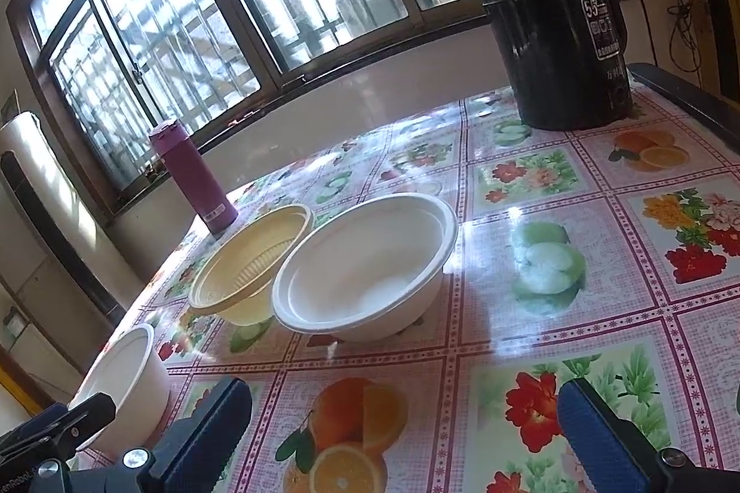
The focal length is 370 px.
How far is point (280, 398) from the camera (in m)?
0.231
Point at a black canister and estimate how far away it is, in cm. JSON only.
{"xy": [557, 22], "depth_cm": 28.4}
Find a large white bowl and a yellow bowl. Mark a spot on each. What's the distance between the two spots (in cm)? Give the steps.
Large white bowl: at (368, 273), depth ≈ 28.5 cm
Yellow bowl: at (245, 289), depth ≈ 26.1 cm
Gap across the image ≈ 9.3 cm
Depth gap = 28.5 - 26.1 = 2.4 cm
Distance = √(gap across the image² + depth gap²) = √(9.3² + 2.4²) = 9.6 cm
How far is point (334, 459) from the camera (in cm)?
18.1
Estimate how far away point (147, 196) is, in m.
1.526
